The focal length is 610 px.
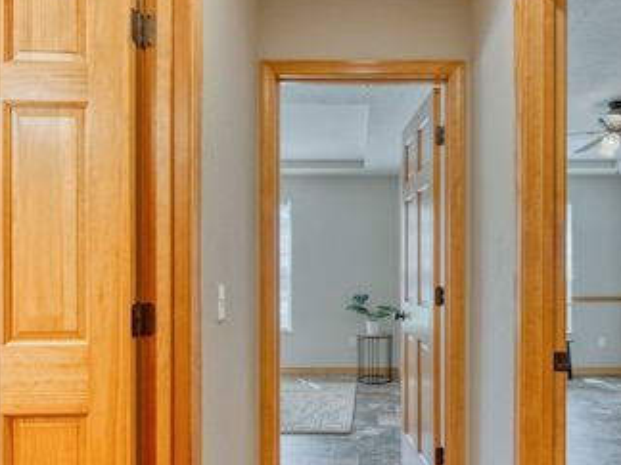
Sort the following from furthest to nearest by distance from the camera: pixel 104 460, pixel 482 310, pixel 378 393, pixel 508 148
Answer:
pixel 378 393 → pixel 482 310 → pixel 508 148 → pixel 104 460

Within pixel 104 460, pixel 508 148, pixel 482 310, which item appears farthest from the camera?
pixel 482 310

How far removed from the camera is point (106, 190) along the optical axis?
1678 mm

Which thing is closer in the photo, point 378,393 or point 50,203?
point 50,203

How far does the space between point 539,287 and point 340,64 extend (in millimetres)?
1500

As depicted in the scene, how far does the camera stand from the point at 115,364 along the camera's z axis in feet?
5.47

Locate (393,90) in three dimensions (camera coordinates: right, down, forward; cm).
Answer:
(56, -92, 403)

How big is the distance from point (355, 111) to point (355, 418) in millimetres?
2602

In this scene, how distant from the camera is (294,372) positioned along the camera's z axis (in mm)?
7415

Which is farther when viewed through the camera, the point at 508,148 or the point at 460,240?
the point at 460,240

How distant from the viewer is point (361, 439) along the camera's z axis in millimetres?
4587

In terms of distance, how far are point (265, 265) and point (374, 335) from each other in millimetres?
4538

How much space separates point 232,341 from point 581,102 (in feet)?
11.9

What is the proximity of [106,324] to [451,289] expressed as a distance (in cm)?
156

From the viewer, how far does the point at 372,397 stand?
6.17 meters

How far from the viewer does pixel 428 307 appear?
3.08 m

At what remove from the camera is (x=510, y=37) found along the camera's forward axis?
204 cm

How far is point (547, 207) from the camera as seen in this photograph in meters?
1.81

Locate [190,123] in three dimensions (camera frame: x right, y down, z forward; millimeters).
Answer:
(-324, -298, 1737)

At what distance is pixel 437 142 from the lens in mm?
2918

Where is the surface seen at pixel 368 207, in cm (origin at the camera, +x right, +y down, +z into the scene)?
(73, -30, 750)

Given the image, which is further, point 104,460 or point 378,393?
point 378,393

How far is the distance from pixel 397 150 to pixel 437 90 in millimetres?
2957
